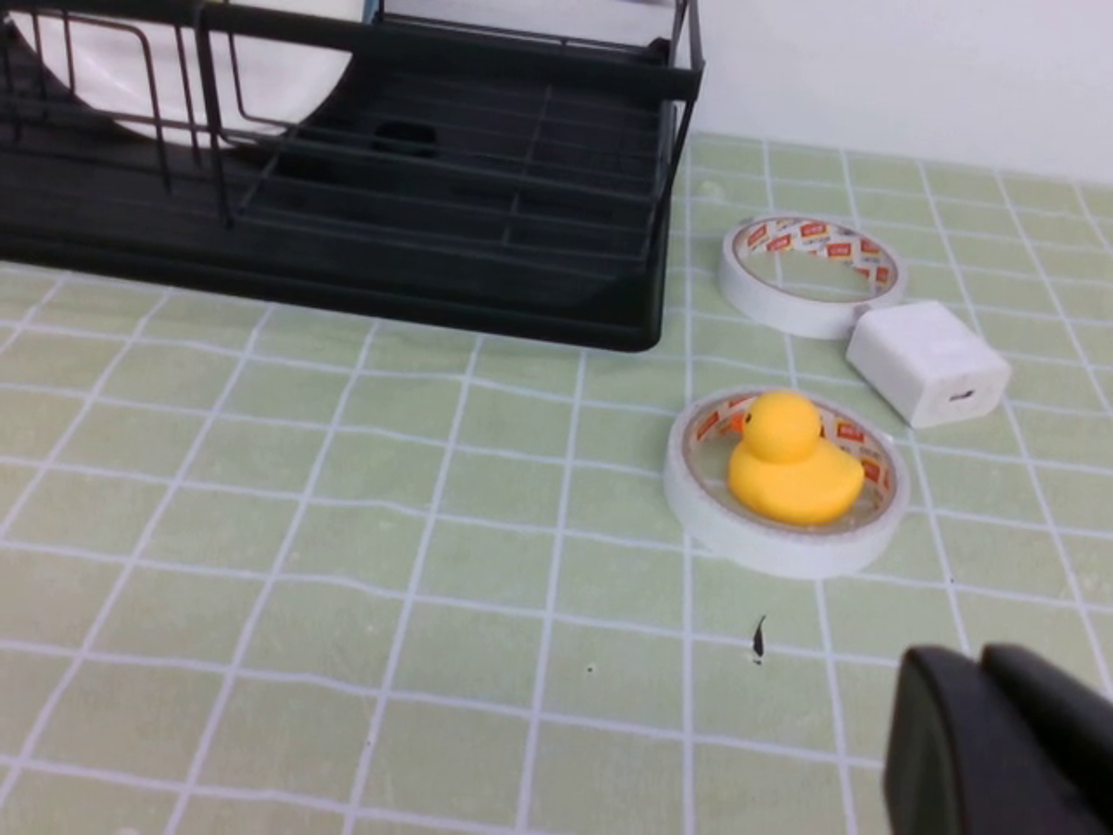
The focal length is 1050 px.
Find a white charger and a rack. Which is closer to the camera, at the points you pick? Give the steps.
White charger: pixel (927, 362), depth ≈ 45.6 cm
Rack: pixel (435, 193), depth ≈ 52.8 cm
Compare the depths: 45.6 < 52.8
Closer: white charger
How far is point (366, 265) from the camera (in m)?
0.491
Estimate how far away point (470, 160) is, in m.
0.576
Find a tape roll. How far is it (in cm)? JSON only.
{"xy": [809, 270], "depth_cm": 56.3}
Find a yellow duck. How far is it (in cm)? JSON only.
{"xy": [792, 461], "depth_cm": 40.6}
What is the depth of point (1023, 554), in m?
0.417
